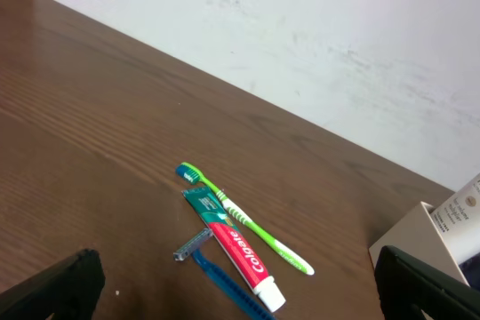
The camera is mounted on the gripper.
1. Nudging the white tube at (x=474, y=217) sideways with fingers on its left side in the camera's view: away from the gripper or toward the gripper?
away from the gripper
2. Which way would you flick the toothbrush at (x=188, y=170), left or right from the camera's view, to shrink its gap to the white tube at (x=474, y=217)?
right
